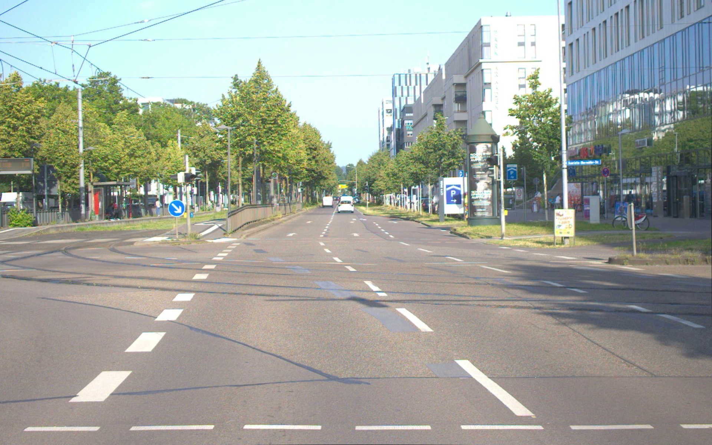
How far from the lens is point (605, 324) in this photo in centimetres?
1420

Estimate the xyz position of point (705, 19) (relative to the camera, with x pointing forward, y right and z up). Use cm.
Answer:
(6966, 1930, 1079)

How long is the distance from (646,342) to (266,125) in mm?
54272

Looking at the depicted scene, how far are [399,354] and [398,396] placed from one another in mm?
2403

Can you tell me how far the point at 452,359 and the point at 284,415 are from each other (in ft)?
10.1

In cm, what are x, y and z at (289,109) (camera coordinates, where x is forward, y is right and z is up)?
(7517, -380, 639)

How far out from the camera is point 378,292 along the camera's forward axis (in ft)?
63.0

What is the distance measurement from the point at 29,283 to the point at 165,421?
587 inches

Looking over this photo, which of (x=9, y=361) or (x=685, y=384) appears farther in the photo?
(x=9, y=361)

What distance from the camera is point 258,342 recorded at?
1281 cm

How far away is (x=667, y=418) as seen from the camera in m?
8.62

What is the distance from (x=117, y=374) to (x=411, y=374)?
246 centimetres

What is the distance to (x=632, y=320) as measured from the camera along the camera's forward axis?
48.1 feet

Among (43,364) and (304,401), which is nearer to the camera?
(304,401)

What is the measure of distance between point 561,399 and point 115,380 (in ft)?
11.9

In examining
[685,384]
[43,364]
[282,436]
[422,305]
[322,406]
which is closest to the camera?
[282,436]

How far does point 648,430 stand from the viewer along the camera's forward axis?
26.5 ft

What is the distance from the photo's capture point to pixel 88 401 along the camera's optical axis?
926 cm

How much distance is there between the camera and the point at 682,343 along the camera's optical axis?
41.1ft

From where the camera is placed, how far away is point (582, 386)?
9.80 meters

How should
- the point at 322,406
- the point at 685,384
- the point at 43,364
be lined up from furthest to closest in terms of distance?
the point at 43,364
the point at 685,384
the point at 322,406

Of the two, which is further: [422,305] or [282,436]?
[422,305]

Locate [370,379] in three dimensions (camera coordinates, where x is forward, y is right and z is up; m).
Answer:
(10.34, 0.14, -1.31)
